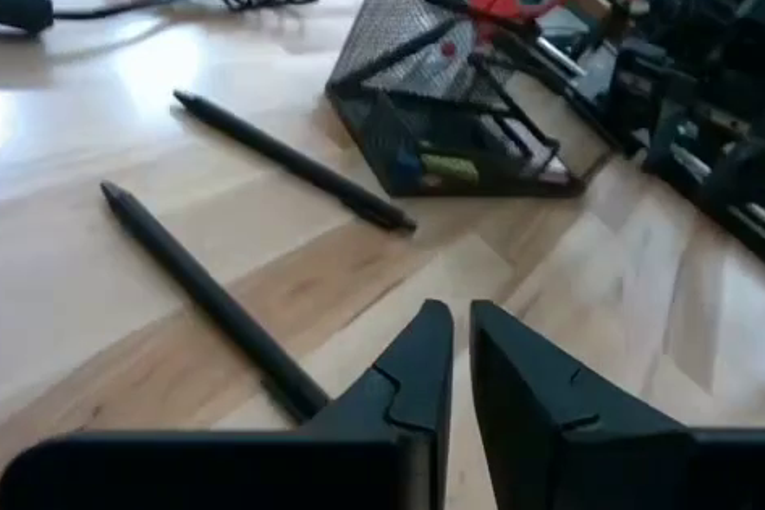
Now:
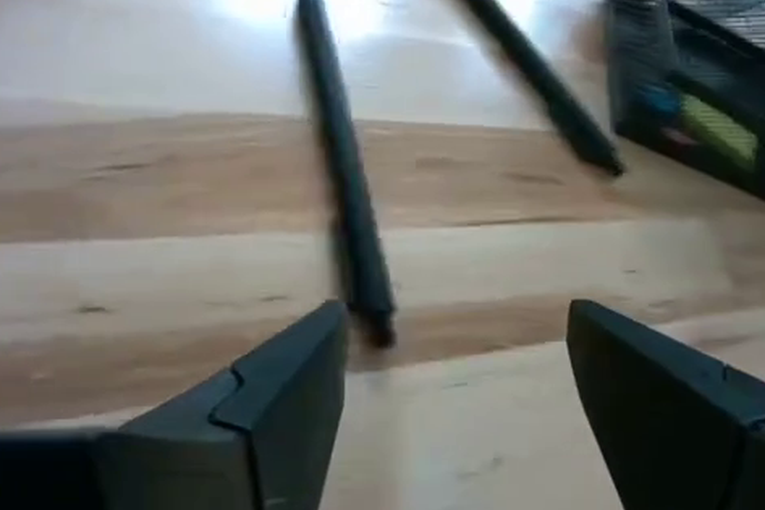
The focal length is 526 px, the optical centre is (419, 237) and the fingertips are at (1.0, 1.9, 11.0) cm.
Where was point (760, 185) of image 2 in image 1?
[490, 187]
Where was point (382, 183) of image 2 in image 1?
[275, 325]
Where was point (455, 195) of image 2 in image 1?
[328, 304]
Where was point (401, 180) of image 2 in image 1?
[286, 315]
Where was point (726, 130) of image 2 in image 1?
[455, 162]
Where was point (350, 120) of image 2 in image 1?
[221, 288]
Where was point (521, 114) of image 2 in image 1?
[329, 215]
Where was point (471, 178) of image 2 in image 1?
[331, 285]
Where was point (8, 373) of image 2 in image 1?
out of view
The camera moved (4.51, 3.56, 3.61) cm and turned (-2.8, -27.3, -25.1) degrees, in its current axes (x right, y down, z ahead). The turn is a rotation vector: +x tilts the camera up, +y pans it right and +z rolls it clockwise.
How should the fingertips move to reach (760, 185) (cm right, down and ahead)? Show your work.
Same point in image 1: (490, 187)
Lens distortion: small
Corrected for the turn = (490, 187) rotated by (2.8, 27.3, 25.1) degrees = (805, 254)
Shift in y = 254 - 185 = 69 px
Pixels from centre = 254 - 237 = 17 px
Depth = (focal length * move down - pixels from centre * move ahead) / shift = (526 * 3.56 - 17 * 3.61) / 69 = (1872.56 - 61.37) / 69 = 1811.19 / 69 = 26.2 cm
Right of the camera ≈ 17.2 cm
Down from the camera ≈ -2.6 cm
From the fingertips = (right, down, depth) - fingertips = (17.2, -2.6, 26.2) - (1.0, 1.9, 11.0) = (16.2, -4.5, 15.2) cm
Would the fingertips close on that exact spot? no
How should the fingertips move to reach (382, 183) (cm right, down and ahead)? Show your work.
Same point in image 1: (275, 325)
Lens distortion: small
Corrected for the turn = (275, 325) rotated by (2.8, 27.3, 25.1) degrees = (505, 284)
Shift in x = 505 - 382 = 123 px
Pixels from centre = 505 - 419 = 86 px
Depth = (focal length * move right - pixels from centre * move ahead) / shift = (526 * 4.51 - 86 * 3.61) / 123 = (2372.26 - 310.46) / 123 = 2061.8 / 123 = 16.8 cm
Right of the camera = (x - centre x) * depth / focal length = (382 - 419) * 16.8 / 526 = -1.2 cm
Down from the camera = (y - centre y) * depth / focal length = (183 - 237) * 16.8 / 526 = -1.7 cm
From the fingertips = (right, down, depth) - fingertips = (-1.2, -1.7, 16.8) - (1.0, 1.9, 11.0) = (-2.2, -3.6, 5.8) cm
Would the fingertips close on that exact spot? no
